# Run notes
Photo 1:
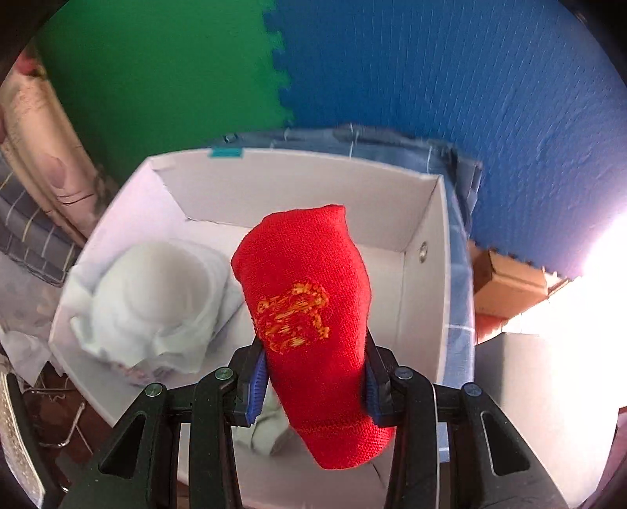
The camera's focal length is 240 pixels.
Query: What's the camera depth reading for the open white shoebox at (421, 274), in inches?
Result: 7.1 inches
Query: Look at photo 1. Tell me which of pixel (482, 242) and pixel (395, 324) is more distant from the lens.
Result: pixel (482, 242)
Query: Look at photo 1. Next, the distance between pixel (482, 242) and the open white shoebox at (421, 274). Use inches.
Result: 20.3 inches
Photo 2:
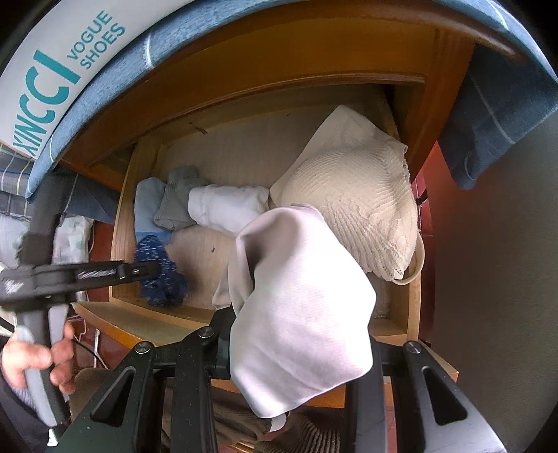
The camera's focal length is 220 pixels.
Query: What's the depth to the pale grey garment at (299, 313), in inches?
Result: 2.4 inches
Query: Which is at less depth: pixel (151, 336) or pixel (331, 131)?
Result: pixel (151, 336)
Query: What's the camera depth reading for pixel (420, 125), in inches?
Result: 5.3 inches
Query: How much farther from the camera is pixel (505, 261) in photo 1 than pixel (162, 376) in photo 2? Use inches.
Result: 18.8 inches
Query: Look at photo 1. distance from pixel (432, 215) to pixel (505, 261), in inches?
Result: 23.3 inches
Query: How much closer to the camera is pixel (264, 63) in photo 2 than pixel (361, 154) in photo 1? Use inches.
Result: 9.6 inches
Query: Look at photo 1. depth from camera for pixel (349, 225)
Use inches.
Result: 9.5 inches
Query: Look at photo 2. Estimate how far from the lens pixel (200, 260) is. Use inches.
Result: 10.6 inches
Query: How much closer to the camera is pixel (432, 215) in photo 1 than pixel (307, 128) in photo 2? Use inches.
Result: 3.7 inches
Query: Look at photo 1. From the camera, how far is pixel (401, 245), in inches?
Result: 9.8 inches
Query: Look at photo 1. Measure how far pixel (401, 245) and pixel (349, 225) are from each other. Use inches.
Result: 2.4 inches
